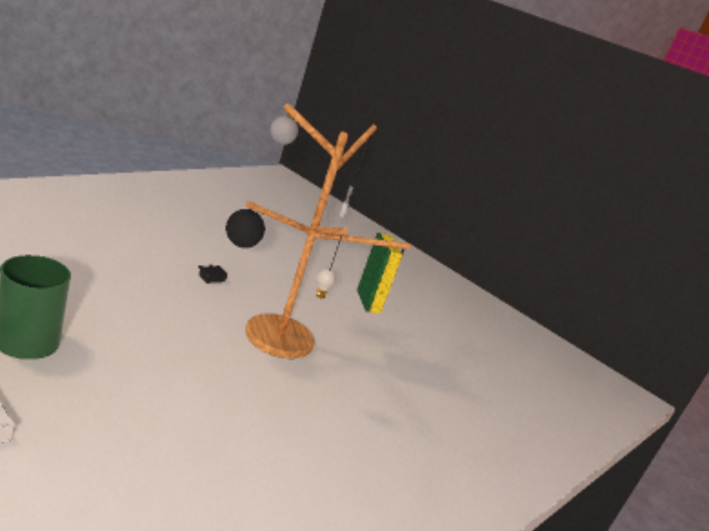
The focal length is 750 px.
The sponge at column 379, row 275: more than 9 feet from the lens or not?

No

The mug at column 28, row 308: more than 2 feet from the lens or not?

Yes

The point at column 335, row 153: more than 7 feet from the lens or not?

No

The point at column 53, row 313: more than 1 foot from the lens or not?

Yes

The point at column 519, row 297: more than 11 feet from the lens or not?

No

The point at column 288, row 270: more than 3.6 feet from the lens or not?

Yes

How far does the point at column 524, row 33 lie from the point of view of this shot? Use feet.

Around 5.1 feet.

